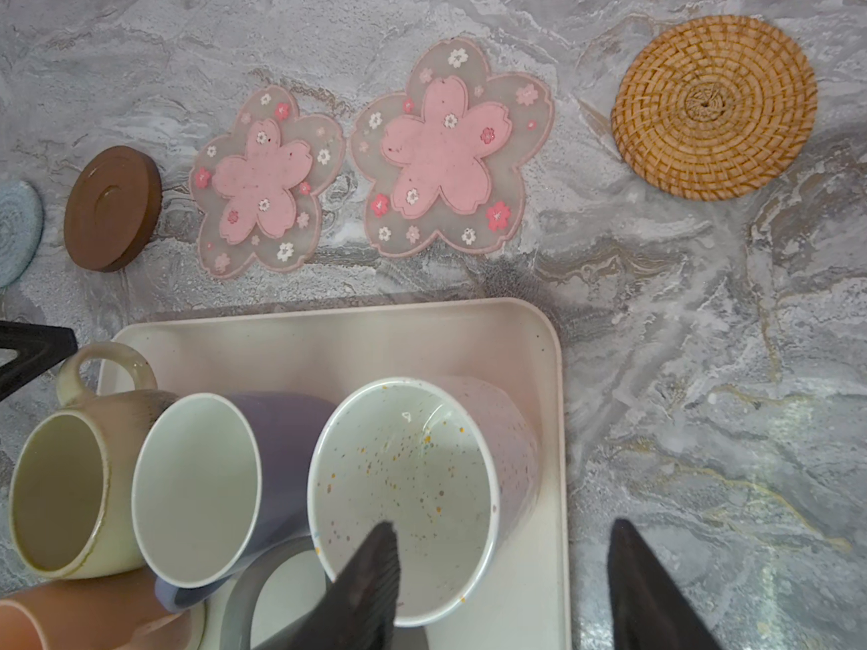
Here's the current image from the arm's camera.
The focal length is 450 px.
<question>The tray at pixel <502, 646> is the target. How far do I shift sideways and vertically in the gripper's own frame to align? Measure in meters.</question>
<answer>Right 0.004 meters, then down 0.190 meters</answer>
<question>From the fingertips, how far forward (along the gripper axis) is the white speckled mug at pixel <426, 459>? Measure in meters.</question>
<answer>~0.140 meters</answer>
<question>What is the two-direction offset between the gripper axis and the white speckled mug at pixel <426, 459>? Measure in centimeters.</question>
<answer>Left 4.1 centimeters, then down 12.2 centimeters</answer>
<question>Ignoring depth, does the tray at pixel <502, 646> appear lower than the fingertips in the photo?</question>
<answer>Yes</answer>
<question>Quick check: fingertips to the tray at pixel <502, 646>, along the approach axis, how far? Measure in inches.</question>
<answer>~3.1 inches</answer>
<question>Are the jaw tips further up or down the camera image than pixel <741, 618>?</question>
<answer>Up</answer>
